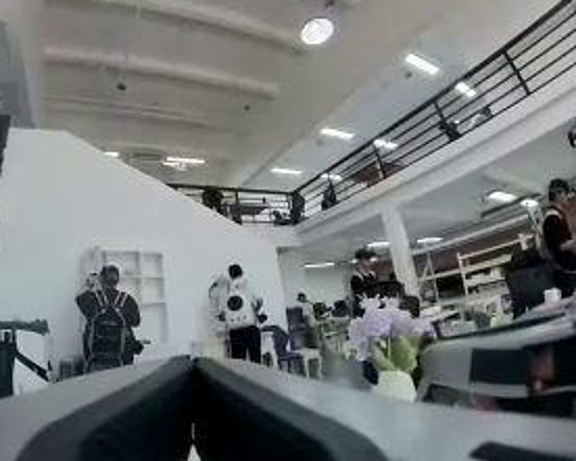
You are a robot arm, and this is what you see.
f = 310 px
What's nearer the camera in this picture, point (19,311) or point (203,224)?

point (19,311)

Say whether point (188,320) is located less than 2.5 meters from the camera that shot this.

no

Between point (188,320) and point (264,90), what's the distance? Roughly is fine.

6.4 meters

